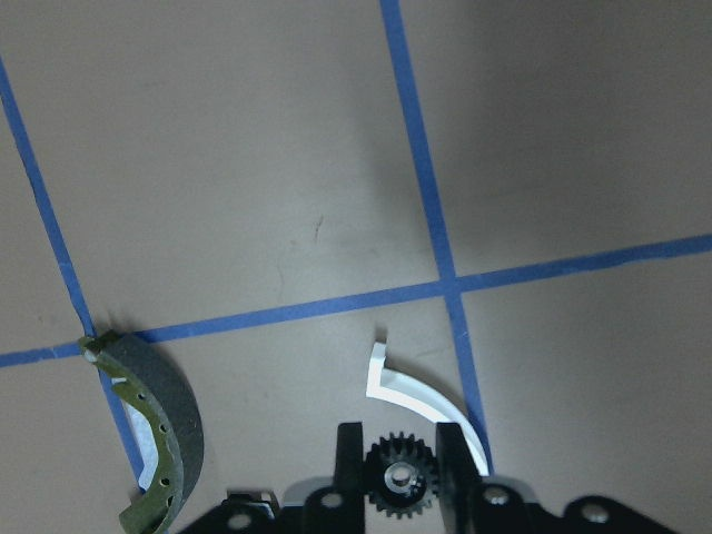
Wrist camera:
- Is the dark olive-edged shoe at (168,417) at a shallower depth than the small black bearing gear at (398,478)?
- Nope
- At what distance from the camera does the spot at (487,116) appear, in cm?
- 28.3 cm
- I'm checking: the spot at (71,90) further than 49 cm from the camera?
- Nope
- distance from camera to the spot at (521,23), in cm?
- 27.0 cm
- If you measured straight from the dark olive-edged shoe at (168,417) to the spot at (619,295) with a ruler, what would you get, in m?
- 0.281 m
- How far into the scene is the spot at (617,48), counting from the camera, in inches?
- 10.5 in
